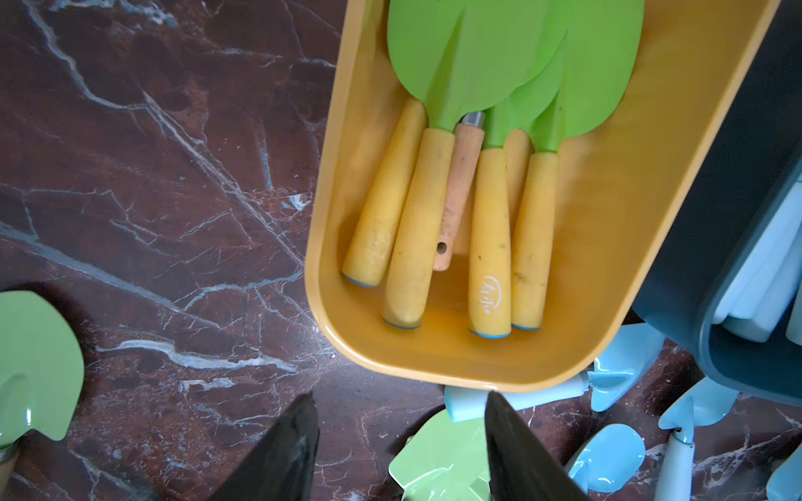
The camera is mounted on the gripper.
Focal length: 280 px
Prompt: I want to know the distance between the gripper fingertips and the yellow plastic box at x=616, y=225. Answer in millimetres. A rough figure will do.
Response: 152 mm

